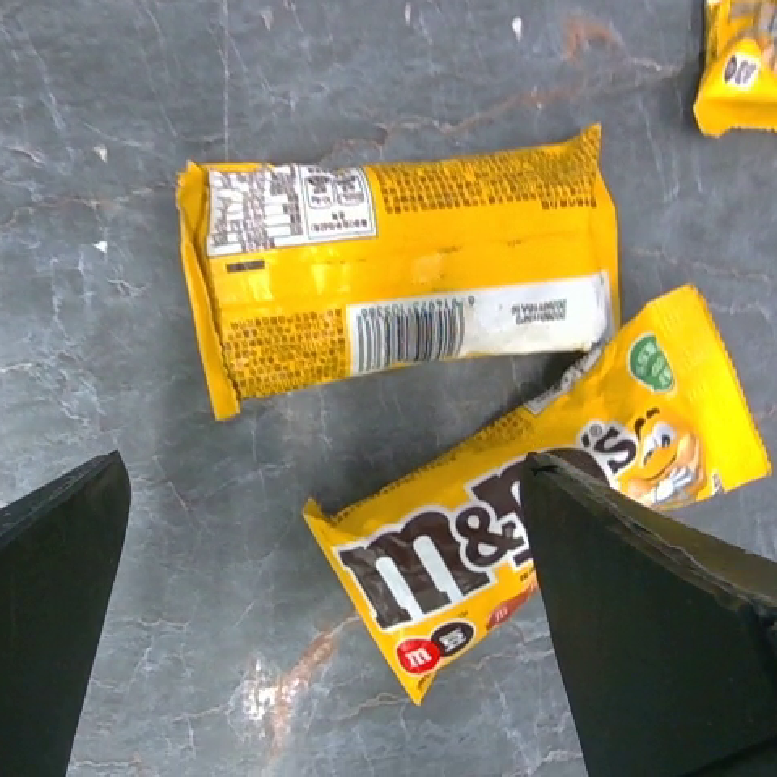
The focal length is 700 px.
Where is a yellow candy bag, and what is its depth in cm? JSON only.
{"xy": [640, 416], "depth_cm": 18.1}
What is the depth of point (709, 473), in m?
0.195
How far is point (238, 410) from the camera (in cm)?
19.3
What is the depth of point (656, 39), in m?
0.209
